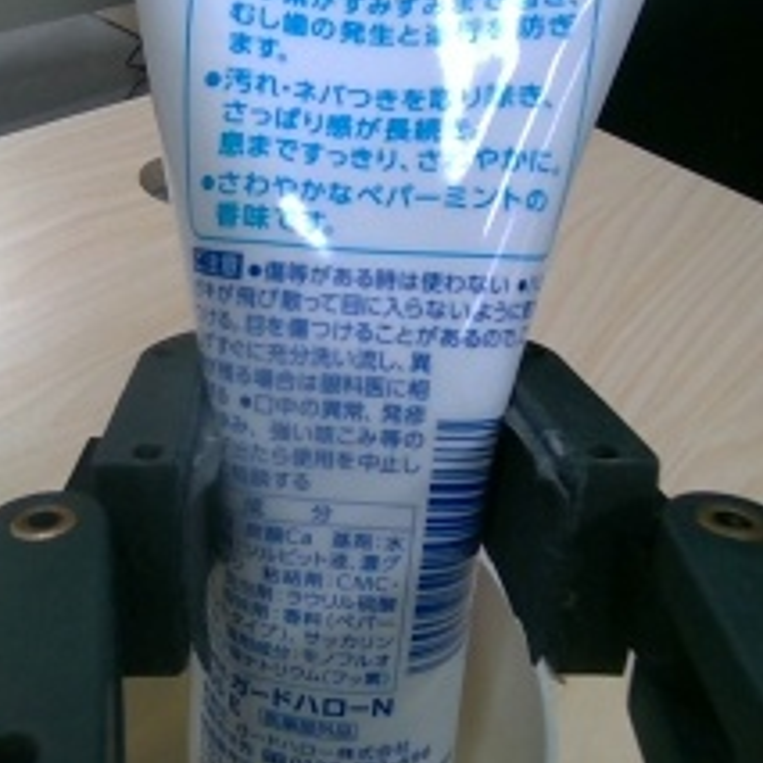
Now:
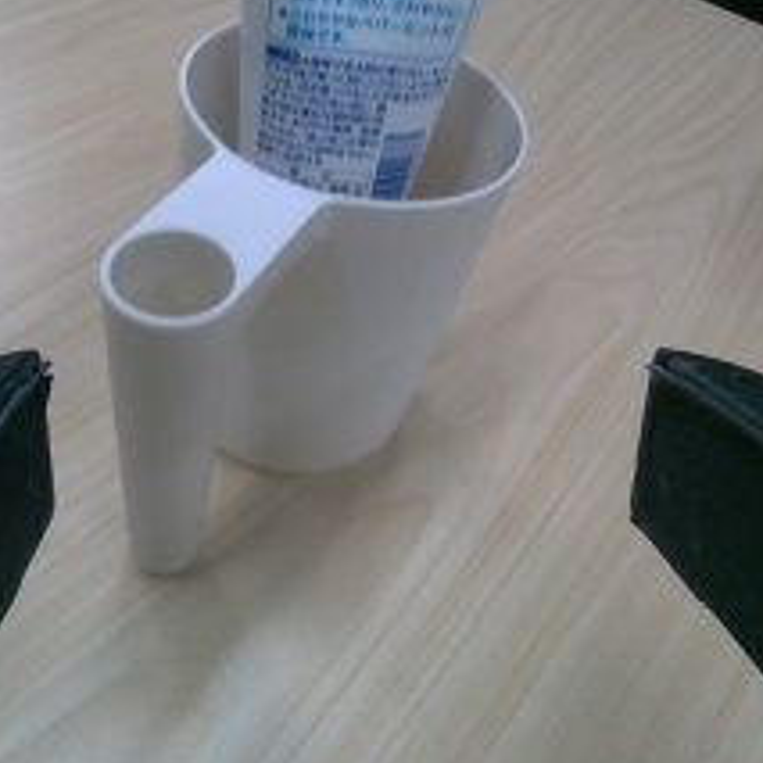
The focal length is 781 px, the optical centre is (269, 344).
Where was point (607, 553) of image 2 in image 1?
out of view
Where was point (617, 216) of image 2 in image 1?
hidden
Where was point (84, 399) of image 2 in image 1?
out of view
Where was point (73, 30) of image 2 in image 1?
[26, 267]
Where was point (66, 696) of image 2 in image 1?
out of view
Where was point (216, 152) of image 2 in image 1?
out of view
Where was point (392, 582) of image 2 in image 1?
out of view
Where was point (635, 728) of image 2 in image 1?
out of view
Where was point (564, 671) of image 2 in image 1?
out of view
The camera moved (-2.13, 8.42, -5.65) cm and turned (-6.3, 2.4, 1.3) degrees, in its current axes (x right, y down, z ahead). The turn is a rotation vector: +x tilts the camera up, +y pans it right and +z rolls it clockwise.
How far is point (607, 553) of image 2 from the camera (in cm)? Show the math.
Match in image 1: out of view, so can't triangulate
Depth by eye ≈ 21.3 cm
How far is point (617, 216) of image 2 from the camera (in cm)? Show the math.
Match in image 1: hidden, so can't triangulate
Depth by eye ≈ 32.1 cm
